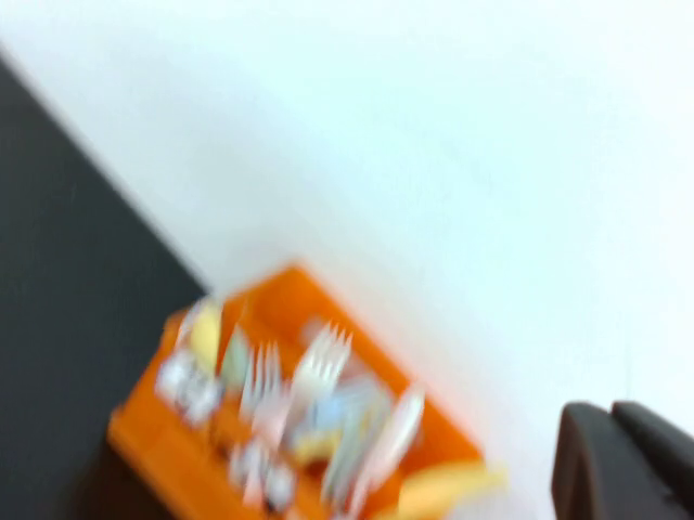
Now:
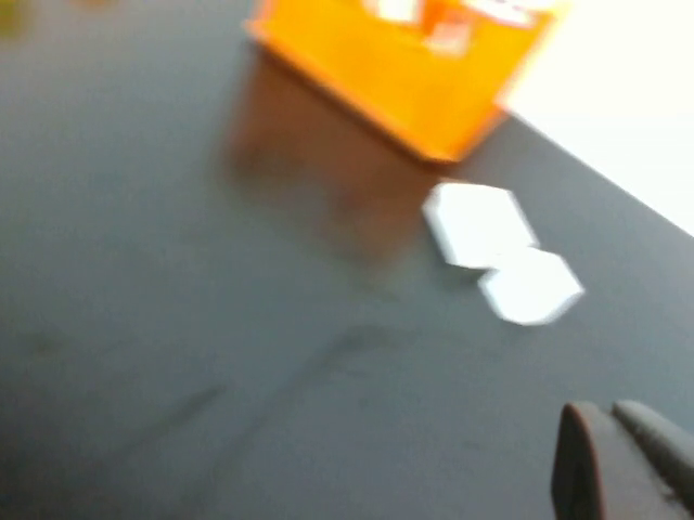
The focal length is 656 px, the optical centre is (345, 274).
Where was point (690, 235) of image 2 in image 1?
out of view
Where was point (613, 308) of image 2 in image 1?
out of view
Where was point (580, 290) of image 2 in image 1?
out of view
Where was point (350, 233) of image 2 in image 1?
out of view
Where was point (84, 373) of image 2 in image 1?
out of view
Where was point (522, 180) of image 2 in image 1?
out of view
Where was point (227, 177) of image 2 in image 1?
out of view
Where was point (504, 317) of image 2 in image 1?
out of view
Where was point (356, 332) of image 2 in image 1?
out of view
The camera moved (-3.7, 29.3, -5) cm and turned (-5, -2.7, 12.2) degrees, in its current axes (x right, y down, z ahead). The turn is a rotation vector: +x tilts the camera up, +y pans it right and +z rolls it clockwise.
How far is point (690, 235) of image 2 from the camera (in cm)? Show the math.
Match in image 1: out of view, so can't triangulate
Depth by eye ≈ 57.9 cm
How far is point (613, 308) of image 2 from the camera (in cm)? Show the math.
Match in image 1: out of view, so can't triangulate
Depth by eye ≈ 46.9 cm
